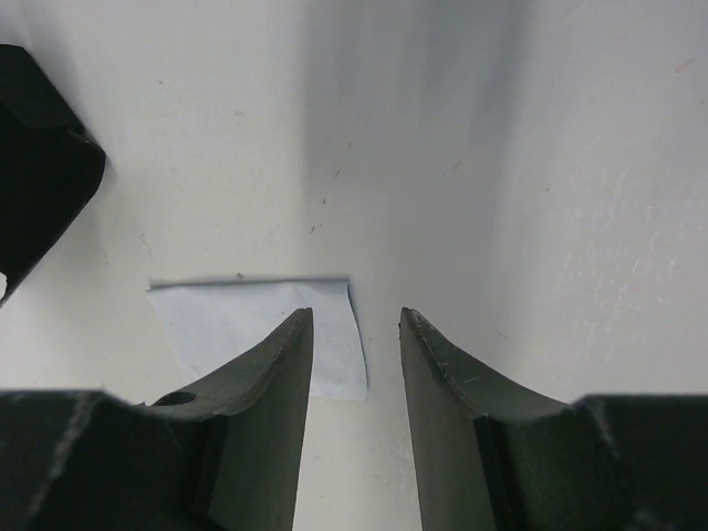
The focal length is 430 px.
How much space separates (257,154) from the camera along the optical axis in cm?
21.0

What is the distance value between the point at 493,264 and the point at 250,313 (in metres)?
0.14

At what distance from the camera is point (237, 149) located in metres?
0.21

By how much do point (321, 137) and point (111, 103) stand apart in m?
0.13

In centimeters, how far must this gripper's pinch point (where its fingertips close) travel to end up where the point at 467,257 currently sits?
6.7

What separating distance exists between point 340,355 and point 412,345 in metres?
0.12

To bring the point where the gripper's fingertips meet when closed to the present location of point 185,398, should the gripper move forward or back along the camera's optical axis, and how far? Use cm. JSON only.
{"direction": "back", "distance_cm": 7.6}

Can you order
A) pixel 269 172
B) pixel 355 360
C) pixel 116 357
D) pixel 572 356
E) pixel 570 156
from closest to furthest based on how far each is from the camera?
1. pixel 570 156
2. pixel 572 356
3. pixel 269 172
4. pixel 355 360
5. pixel 116 357

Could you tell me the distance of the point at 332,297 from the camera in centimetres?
22.3

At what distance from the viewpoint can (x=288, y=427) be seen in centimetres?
9.9

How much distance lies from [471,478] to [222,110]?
0.20 meters

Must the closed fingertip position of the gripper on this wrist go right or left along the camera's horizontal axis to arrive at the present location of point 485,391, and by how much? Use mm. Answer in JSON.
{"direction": "right", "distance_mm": 24}

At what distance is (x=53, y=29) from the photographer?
230mm

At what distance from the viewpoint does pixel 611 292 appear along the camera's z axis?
172 mm

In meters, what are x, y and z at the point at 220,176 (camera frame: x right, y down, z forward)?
(-0.072, -0.048, 0.223)

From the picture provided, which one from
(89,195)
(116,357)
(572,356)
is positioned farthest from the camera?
(116,357)

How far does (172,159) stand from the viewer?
0.23 meters

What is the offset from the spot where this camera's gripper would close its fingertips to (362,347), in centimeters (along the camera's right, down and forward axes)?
(0.3, 2.5, 7.9)

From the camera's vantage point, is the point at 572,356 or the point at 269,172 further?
the point at 269,172

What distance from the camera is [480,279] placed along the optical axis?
0.19 metres

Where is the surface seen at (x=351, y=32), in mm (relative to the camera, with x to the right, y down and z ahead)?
(-3, -96, 174)

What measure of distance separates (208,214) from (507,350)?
0.17m

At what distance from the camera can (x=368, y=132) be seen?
186mm

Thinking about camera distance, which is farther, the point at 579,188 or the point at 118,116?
the point at 118,116

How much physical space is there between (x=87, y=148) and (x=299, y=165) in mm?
132

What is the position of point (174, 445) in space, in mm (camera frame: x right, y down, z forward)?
(-20, 19, 47)
